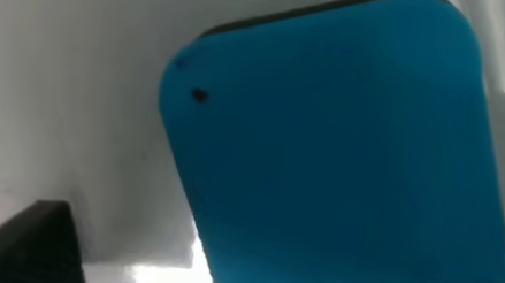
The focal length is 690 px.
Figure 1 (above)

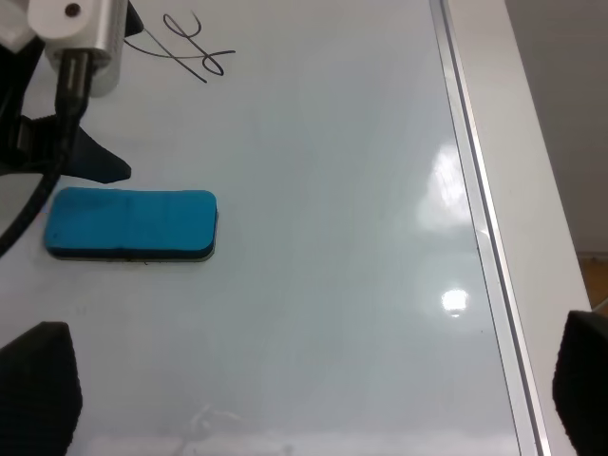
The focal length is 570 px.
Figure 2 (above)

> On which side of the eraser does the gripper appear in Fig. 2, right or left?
right
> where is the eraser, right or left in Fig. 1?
right
